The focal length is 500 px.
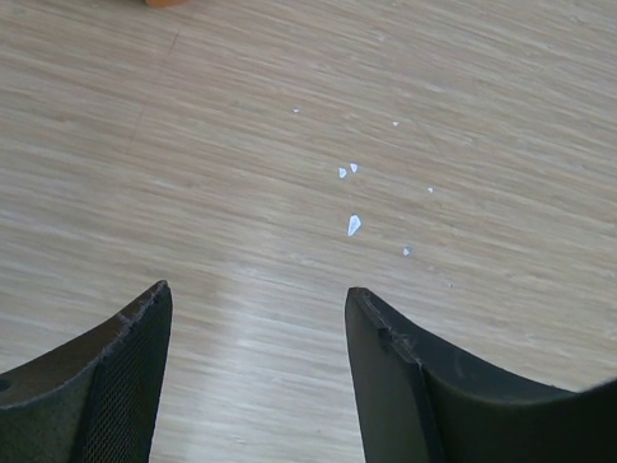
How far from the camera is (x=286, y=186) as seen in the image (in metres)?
0.377

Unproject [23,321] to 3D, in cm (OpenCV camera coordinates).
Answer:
(-19.3, 6.1, 32.3)

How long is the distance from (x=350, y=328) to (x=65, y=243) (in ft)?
0.864

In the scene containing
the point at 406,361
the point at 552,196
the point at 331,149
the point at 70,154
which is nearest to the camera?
the point at 406,361

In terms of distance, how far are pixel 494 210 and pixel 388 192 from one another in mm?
92

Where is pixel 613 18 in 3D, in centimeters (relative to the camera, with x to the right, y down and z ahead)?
(27.3, -19.1, 46.5)

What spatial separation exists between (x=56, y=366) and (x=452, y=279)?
0.355 metres

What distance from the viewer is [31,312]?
1.065 ft

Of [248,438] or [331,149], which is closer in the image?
[248,438]

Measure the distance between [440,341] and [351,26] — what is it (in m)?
0.353

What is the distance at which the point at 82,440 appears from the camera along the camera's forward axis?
0.243ft

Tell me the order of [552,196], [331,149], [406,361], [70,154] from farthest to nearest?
[552,196]
[331,149]
[70,154]
[406,361]

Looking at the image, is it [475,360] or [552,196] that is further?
[552,196]

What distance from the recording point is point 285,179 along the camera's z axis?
14.84 inches

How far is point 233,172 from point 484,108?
21.6 centimetres

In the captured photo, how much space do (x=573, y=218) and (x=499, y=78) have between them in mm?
133

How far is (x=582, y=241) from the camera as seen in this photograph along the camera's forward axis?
434mm

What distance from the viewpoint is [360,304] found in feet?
0.428

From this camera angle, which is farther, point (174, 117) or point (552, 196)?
point (552, 196)

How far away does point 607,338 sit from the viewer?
1.411ft

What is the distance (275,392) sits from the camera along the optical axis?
0.359 metres

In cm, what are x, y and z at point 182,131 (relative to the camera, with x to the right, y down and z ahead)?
(-9.3, -7.3, 36.2)

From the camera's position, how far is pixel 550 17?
0.449 metres
